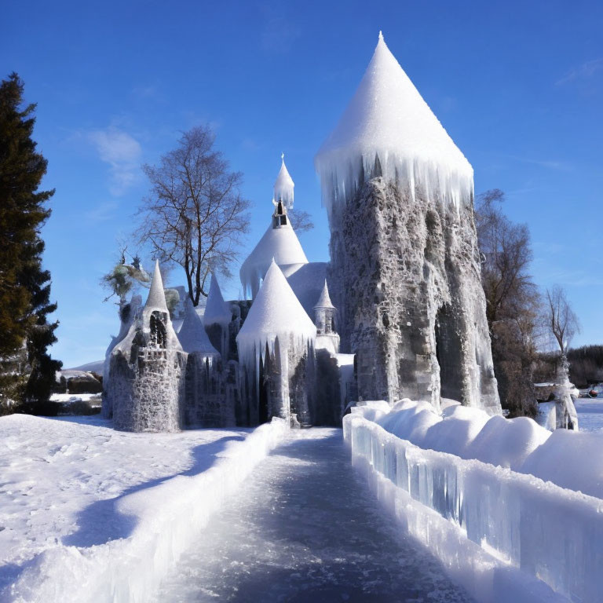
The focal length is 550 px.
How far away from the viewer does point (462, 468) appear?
3.60 meters

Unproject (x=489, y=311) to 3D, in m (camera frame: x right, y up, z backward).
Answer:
(9.31, -0.49, -27.31)

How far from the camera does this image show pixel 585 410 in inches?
973

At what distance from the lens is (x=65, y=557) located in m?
2.61

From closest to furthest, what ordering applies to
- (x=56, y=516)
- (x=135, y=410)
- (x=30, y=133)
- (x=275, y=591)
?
(x=275, y=591) → (x=56, y=516) → (x=135, y=410) → (x=30, y=133)

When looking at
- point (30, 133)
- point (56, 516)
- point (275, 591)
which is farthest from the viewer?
point (30, 133)

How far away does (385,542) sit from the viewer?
4.34 meters

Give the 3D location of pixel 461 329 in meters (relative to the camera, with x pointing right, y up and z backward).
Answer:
(5.11, -0.89, -17.66)

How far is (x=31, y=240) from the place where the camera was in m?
20.3

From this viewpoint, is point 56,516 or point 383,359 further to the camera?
point 383,359

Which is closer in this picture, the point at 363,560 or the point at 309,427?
the point at 363,560

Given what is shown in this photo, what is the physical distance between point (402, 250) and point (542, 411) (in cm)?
1269

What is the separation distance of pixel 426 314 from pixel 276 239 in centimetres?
1019

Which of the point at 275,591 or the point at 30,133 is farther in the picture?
the point at 30,133

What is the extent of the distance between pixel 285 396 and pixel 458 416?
10.4 m

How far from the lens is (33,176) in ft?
66.8

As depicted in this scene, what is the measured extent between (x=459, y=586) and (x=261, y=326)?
13.2 m

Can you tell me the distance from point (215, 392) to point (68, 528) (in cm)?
1243

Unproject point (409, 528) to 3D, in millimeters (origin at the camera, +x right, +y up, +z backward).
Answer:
(904, -1904, -4621)

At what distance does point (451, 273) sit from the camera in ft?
58.6

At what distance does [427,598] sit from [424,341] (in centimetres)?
1274

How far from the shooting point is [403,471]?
17.2ft

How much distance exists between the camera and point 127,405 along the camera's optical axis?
14.6 metres
